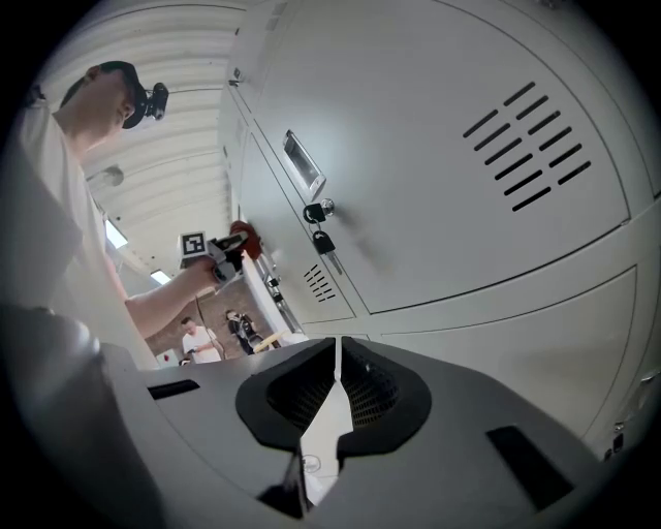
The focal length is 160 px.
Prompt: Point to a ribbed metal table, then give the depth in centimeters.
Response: not visible

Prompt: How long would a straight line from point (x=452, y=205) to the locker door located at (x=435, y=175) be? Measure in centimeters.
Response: 2.3

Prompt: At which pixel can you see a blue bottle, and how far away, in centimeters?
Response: not in this picture

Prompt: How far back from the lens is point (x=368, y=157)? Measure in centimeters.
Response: 11.6

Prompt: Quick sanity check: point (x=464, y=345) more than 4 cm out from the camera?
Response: yes

